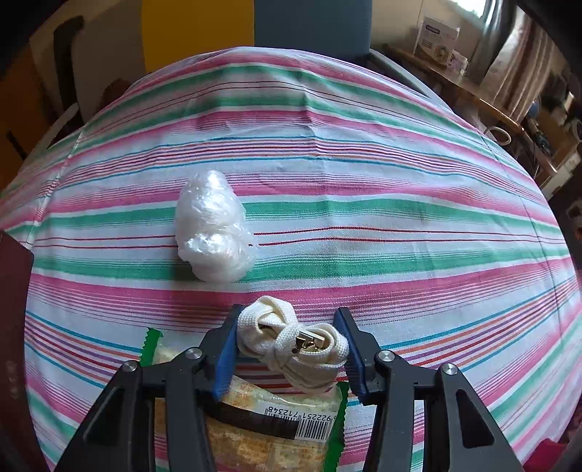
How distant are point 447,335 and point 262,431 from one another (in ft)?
0.410

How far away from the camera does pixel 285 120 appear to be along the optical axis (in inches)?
7.43

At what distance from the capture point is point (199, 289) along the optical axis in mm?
122

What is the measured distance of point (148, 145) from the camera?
0.175 metres

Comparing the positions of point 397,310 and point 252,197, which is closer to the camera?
point 397,310

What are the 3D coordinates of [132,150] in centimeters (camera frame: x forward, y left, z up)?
(17.3, 16.4, 10.8)

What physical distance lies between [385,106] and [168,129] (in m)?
0.254

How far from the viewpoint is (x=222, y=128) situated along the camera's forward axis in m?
0.183

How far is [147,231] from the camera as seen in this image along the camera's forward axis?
0.136 metres

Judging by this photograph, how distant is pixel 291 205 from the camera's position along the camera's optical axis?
0.149 metres

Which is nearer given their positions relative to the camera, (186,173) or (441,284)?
(441,284)

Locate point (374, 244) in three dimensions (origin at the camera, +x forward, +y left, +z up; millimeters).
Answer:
(139, -55, 6)

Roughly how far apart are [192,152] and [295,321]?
166mm

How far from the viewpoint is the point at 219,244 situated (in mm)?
101

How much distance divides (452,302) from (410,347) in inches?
1.90

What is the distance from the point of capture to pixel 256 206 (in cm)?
14.8

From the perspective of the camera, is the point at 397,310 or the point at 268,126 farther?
the point at 268,126

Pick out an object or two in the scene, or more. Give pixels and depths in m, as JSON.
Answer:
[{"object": "snack packet", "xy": [276, 421], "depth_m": 0.071}]
